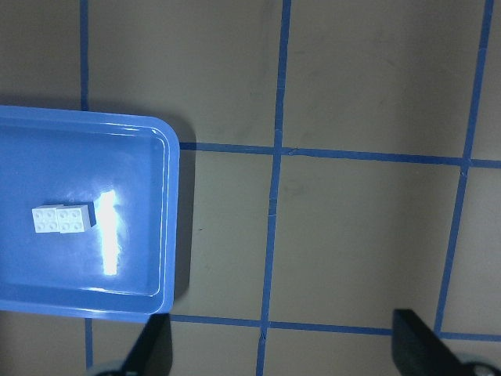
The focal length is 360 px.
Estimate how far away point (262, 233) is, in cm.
48.1
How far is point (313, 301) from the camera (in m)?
0.496
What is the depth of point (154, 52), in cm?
44.5
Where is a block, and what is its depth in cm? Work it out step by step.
Location: (73, 219)
Endpoints: (72, 206), (73, 232)
Size in pixels = √((73 - 72)² + (232 - 206)²) = 26 px
Actual size ≈ 3.4 cm
Distance = focal length × actual size / size in pixels = 360 × 3.4 / 26 = 47.1 cm
